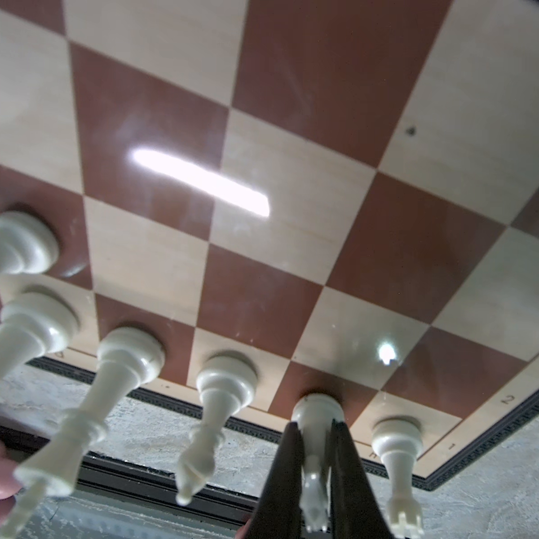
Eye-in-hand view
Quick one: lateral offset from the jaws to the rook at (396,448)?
right by 2.9 cm

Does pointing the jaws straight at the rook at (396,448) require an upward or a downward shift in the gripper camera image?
down

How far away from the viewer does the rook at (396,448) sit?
10.2 cm

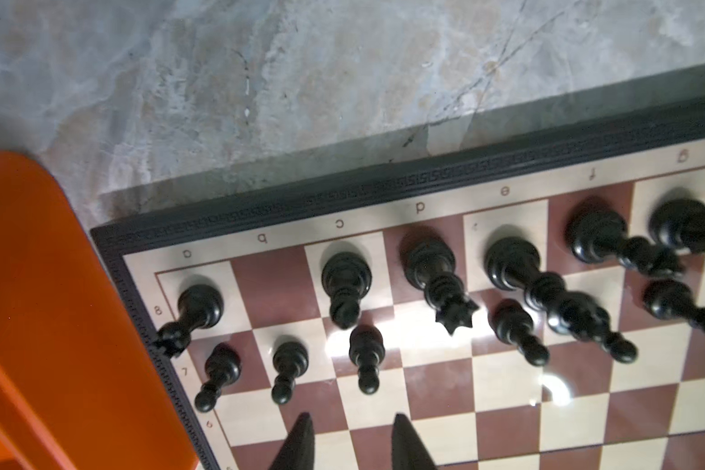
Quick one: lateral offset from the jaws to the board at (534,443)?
right by 9.4 cm

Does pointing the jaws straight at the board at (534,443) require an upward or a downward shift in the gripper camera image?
down

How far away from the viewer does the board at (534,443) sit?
15.4 cm

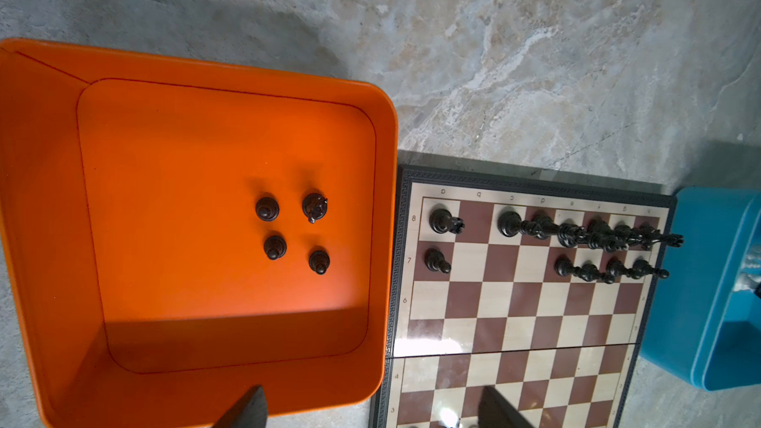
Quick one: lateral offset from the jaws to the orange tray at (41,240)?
left by 16.5 cm

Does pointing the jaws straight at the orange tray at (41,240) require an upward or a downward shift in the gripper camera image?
up

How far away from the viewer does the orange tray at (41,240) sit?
14.2 cm

